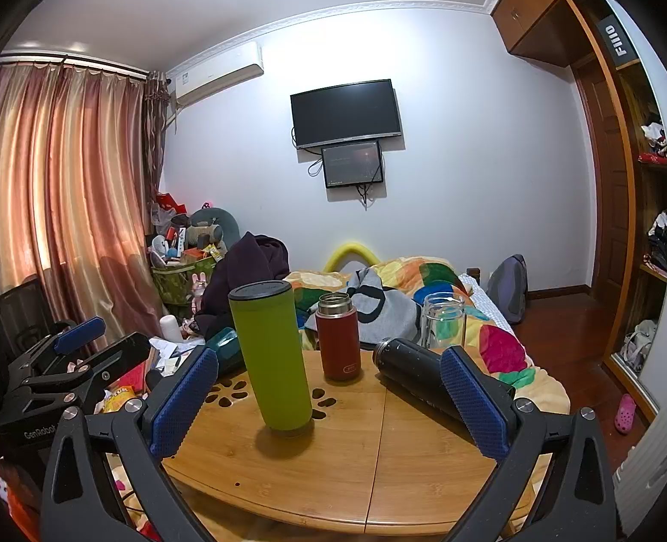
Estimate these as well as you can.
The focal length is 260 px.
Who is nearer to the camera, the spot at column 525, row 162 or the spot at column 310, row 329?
the spot at column 310, row 329
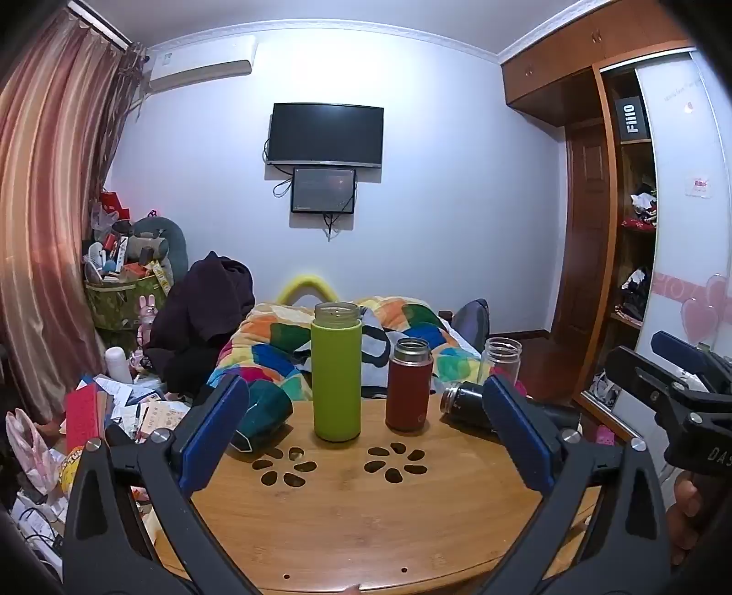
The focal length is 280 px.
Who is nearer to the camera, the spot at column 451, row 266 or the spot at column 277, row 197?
the spot at column 277, row 197
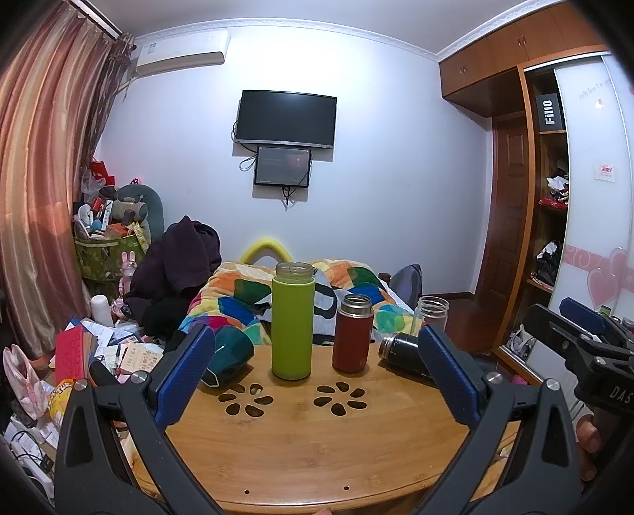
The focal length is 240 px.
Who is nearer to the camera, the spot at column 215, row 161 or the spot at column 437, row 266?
the spot at column 215, row 161
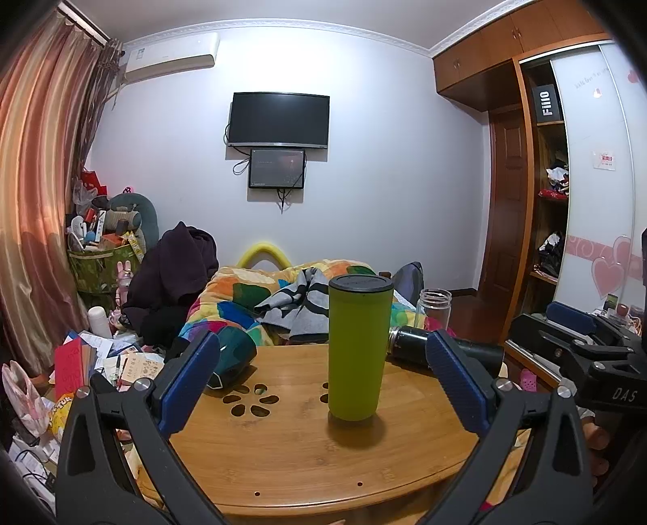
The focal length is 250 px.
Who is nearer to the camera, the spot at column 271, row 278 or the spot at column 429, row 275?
the spot at column 271, row 278
